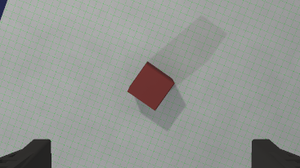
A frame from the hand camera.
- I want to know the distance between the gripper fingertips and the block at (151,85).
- 20 centimetres
